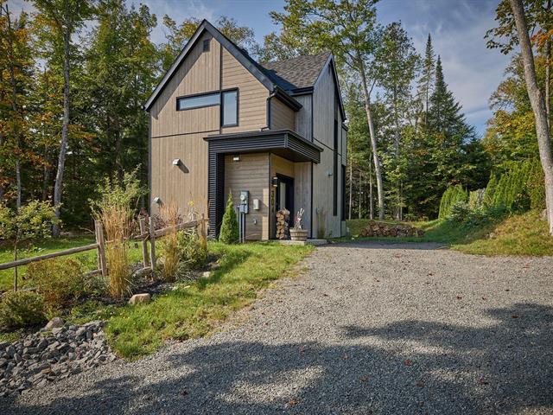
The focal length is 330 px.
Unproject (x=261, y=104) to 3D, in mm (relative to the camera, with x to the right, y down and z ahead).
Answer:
(-488, -3335, 10602)

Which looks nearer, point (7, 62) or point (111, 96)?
point (7, 62)

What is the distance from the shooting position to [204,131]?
37.1ft

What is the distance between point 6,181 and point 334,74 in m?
14.6

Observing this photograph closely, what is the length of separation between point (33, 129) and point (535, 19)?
1949 cm

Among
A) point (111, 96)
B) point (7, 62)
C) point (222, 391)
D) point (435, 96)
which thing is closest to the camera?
point (222, 391)

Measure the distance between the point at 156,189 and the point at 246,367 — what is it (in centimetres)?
1000

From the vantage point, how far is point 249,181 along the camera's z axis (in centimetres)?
1030

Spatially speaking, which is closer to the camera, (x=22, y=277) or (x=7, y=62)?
(x=22, y=277)

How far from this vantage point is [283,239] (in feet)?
32.9

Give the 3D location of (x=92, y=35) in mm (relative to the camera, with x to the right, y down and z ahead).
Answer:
(-10917, -10198, 19516)

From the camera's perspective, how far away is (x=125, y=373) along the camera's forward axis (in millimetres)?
3076

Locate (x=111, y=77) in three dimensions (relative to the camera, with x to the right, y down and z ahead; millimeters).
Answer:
(-9271, -7286, 18391)

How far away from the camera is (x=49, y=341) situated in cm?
389

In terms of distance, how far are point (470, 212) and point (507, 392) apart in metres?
11.6

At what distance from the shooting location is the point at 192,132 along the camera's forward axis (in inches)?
452

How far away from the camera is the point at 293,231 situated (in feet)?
31.6

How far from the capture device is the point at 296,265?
672 centimetres

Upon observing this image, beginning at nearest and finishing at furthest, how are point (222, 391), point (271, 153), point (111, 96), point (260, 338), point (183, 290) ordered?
point (222, 391), point (260, 338), point (183, 290), point (271, 153), point (111, 96)

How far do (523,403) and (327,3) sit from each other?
64.3ft

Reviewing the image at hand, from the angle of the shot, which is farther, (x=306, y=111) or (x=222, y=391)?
(x=306, y=111)

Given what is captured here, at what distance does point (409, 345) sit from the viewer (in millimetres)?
3131

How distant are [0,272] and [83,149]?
45.6 feet
